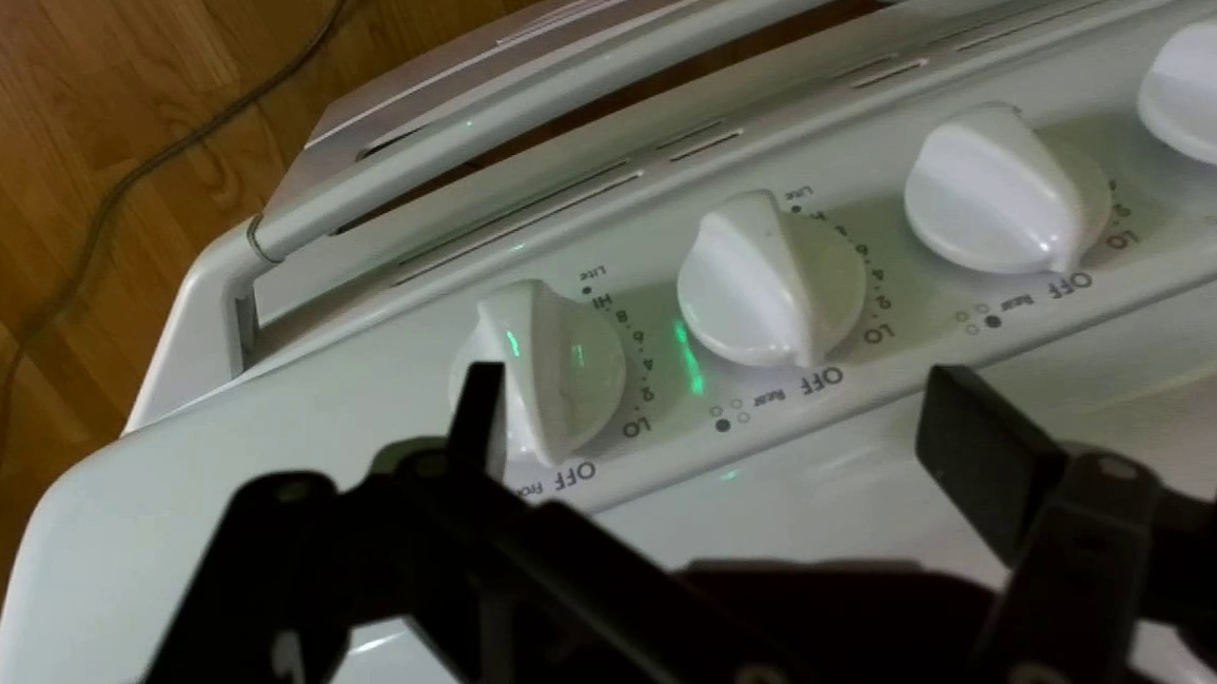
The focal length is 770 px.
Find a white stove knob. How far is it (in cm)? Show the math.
Location: (771, 285)
Endpoints: (694, 244), (847, 332)
Span in the image = sqrt((847 - 694)^2 + (332 - 244)^2) = 177 px
Physical span: about 4.9 cm
Depth = focal length * physical span / span in the image = 770 * 4.9 / 177 = 21.3 cm
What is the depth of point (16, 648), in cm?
21.9
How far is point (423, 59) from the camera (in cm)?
88.6
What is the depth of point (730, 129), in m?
0.315
